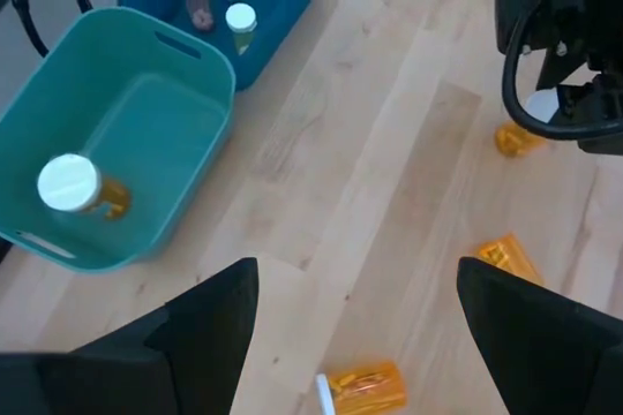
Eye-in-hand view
(1) whats the distance gripper tips -> the teal bin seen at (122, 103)
(A) 5.4 cm
(B) 19.2 cm
(C) 10.1 cm
(D) 36.2 cm
Solution: D
(2) What depth does the camera see the orange bottle seen at (363, 391) at?
(A) 29.8 cm
(B) 48.7 cm
Solution: A
(3) Measure the sideways offset of the orange bottle seen at (363, 391) from the jaws. (in centimetres)
Solution: Right by 1.9 cm
